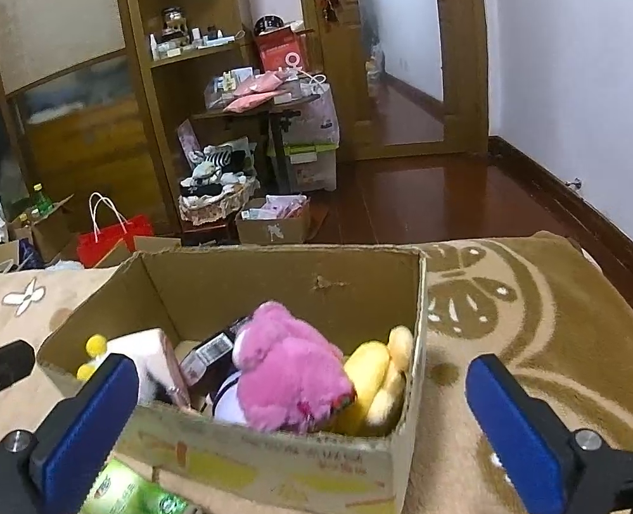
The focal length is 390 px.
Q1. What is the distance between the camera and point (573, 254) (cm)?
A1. 44.6

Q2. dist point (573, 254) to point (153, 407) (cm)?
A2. 51.3

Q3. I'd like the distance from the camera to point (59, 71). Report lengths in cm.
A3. 113.4

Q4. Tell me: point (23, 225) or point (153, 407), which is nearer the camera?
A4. point (153, 407)

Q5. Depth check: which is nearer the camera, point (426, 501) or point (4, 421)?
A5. point (426, 501)

